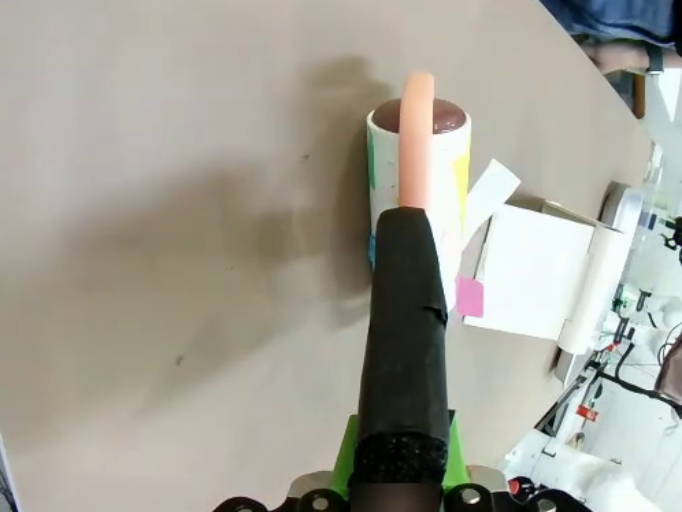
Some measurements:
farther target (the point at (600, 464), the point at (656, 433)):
The point at (656, 433)
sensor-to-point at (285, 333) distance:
9 inches
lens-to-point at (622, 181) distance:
31 inches
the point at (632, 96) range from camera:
118 inches
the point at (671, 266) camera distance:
110 inches
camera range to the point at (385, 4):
8 inches
